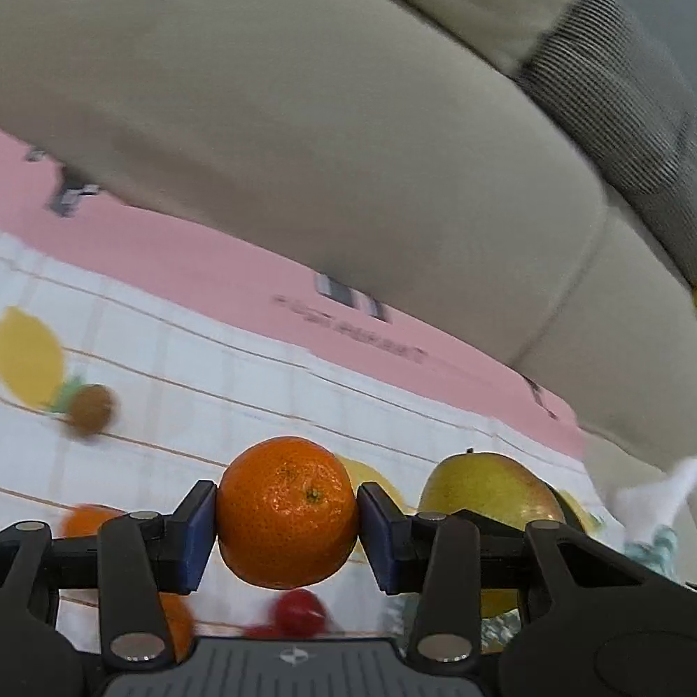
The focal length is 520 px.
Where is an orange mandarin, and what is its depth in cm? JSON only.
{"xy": [287, 511], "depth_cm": 12.8}
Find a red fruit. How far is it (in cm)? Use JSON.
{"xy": [299, 611], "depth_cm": 25.5}
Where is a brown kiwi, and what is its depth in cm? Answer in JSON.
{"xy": [92, 409], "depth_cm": 26.0}
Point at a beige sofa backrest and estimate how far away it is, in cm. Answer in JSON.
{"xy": [256, 135], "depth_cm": 42.4}
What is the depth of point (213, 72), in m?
0.386
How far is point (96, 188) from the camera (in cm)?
40.9
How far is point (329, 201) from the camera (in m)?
0.470
